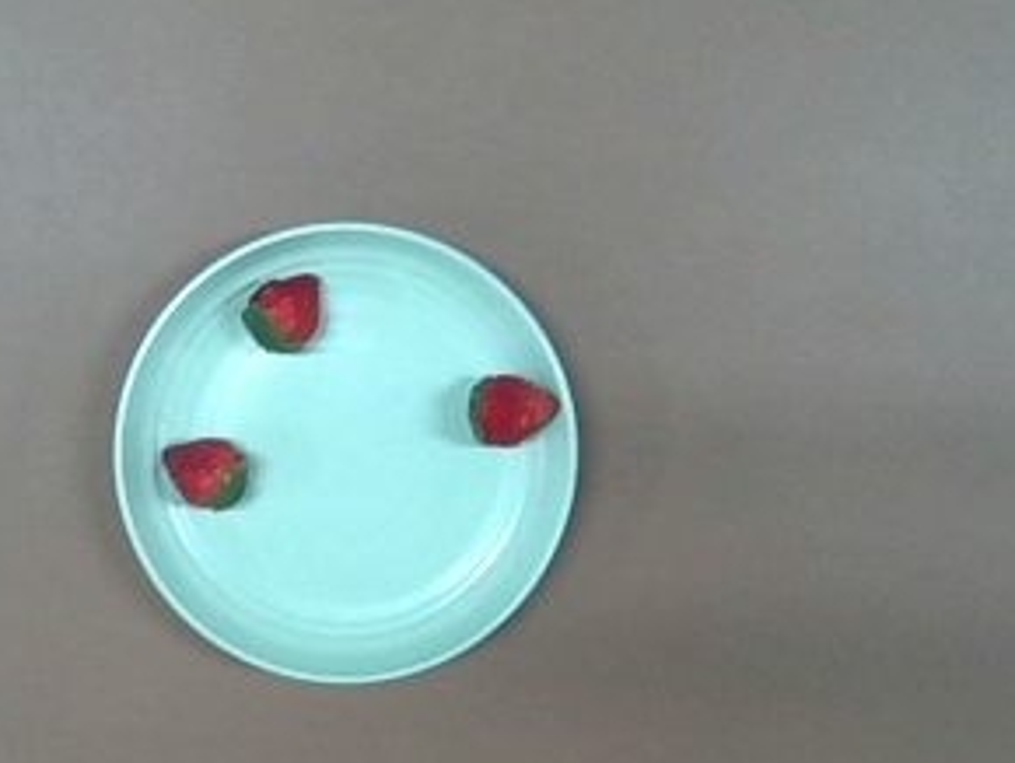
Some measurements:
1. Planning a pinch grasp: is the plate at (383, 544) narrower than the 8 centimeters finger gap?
no
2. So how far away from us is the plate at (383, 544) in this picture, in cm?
61.2
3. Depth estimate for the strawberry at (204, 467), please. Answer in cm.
58.2
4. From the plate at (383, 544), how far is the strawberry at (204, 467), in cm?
8.9
